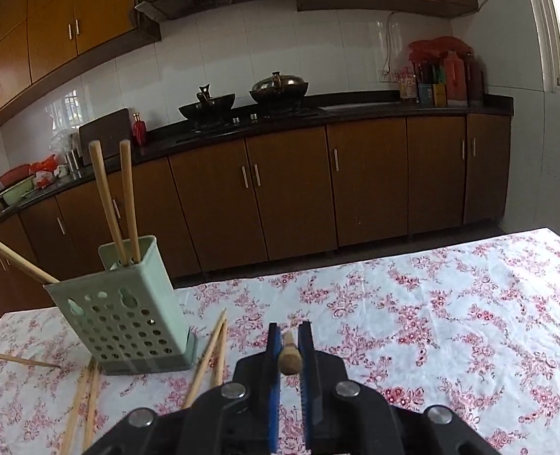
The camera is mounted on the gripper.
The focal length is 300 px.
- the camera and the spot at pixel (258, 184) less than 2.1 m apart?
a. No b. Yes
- b
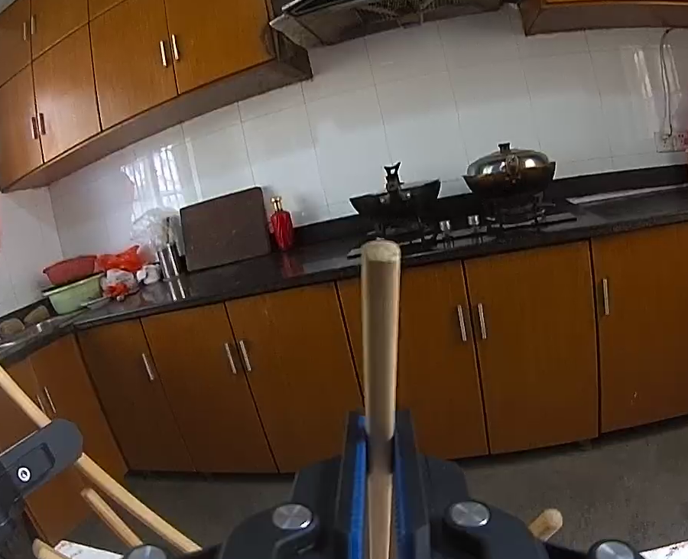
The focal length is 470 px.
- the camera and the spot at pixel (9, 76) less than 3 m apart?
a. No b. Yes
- b
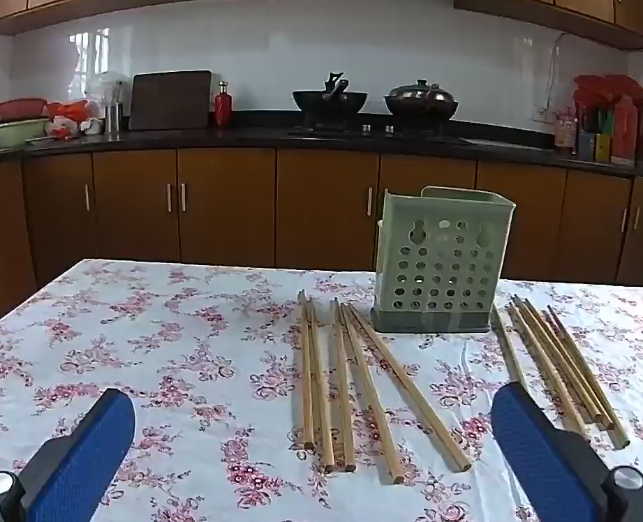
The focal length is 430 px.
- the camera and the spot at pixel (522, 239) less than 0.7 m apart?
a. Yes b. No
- b
